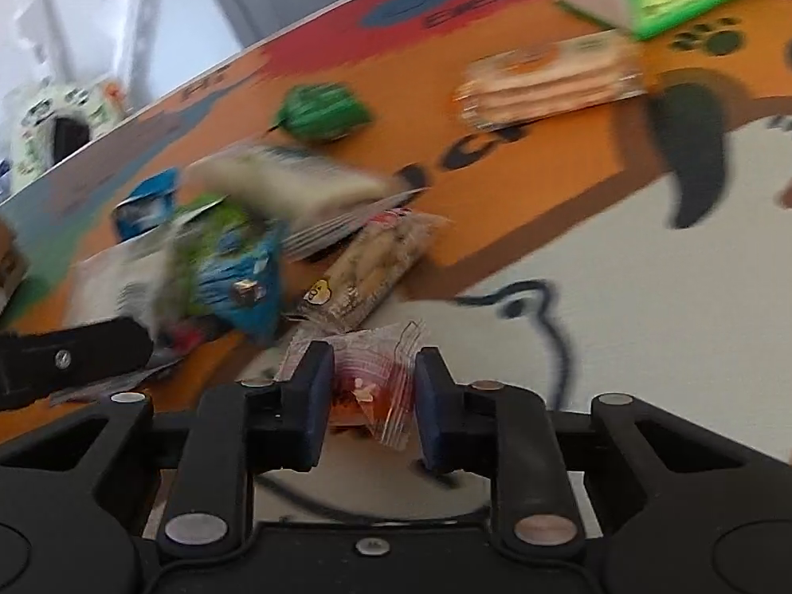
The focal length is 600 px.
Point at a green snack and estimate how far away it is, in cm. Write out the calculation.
Location: (326, 112)
Edge pixels: (277, 116), (366, 109)
Size in pixels = sqrt((366 - 277)**2 + (116 - 109)**2) = 89 px
Physical size ~ 5.1 cm
Depth = focal length * physical size / size in pixels = 600 * 5.1 / 89 = 34.4 cm
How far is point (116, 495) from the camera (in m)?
0.068
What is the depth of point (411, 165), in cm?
28.9
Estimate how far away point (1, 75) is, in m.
1.774
